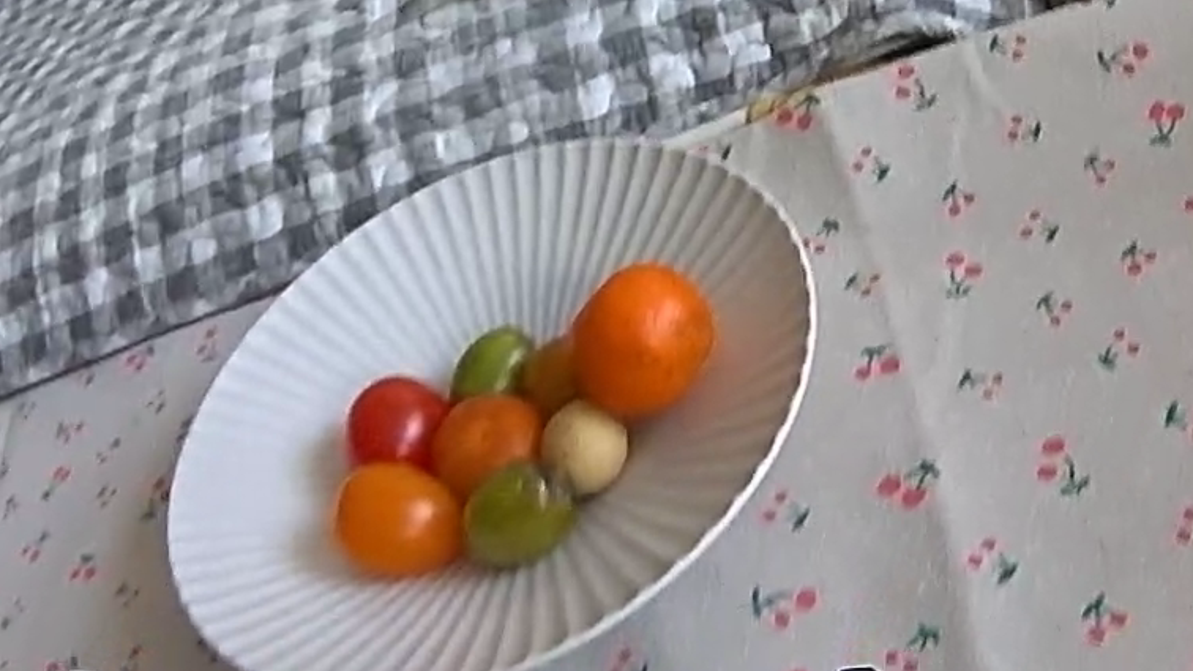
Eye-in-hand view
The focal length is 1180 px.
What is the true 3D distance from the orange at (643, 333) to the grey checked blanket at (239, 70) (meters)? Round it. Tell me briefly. Just about 0.31m.
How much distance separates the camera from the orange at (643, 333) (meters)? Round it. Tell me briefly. 0.32m, roughly.
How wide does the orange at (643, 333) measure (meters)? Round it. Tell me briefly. 0.04m
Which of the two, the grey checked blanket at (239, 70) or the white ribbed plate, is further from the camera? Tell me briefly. The grey checked blanket.
